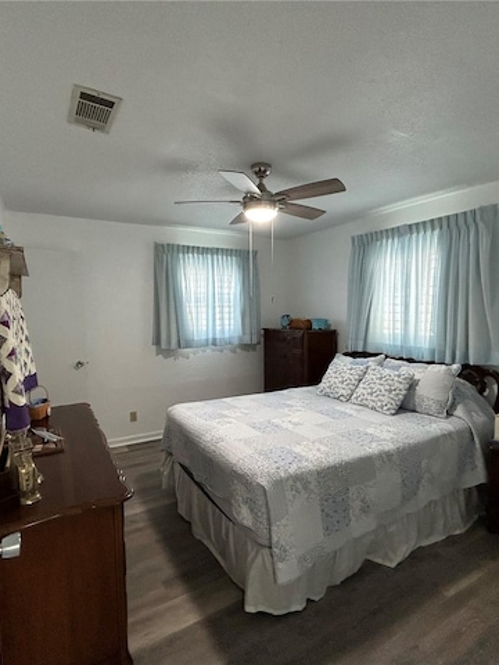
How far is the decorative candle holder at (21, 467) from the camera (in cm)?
127.7
